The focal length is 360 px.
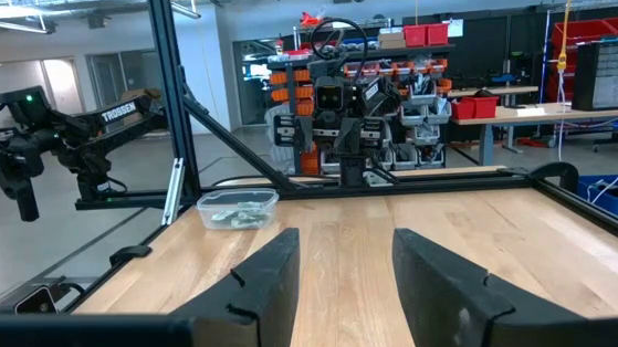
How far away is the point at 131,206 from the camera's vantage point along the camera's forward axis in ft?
2.697

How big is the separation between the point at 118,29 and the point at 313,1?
2.631 metres

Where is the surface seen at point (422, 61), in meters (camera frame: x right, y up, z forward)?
(0.682, 0.671, 2.159)

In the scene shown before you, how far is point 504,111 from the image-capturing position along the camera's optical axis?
2.162m

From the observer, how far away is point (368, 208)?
0.691m

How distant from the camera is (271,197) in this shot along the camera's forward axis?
68.1 centimetres

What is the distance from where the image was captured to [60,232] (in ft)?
9.499

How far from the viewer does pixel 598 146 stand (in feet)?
11.232

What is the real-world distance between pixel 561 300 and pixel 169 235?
581 millimetres

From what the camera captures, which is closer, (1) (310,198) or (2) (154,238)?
(2) (154,238)

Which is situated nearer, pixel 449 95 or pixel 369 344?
pixel 369 344

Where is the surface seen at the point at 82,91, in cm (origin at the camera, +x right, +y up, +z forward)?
(-310.3, 112.6, 492.2)

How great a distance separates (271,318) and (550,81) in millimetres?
4257

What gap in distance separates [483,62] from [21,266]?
178.21 inches

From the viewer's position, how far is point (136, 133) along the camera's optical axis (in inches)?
34.50

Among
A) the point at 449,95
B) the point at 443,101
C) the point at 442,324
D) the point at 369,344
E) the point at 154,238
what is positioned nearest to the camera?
the point at 442,324

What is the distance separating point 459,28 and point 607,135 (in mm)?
1824

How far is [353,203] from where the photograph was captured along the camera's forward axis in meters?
0.719

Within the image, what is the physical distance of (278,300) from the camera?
0.072 m

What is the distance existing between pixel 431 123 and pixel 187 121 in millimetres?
1522

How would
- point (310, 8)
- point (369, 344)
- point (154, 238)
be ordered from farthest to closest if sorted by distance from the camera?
point (310, 8) > point (154, 238) > point (369, 344)

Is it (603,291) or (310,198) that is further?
(310,198)

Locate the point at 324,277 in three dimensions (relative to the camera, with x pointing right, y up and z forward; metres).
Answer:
(0.020, -0.135, 0.462)
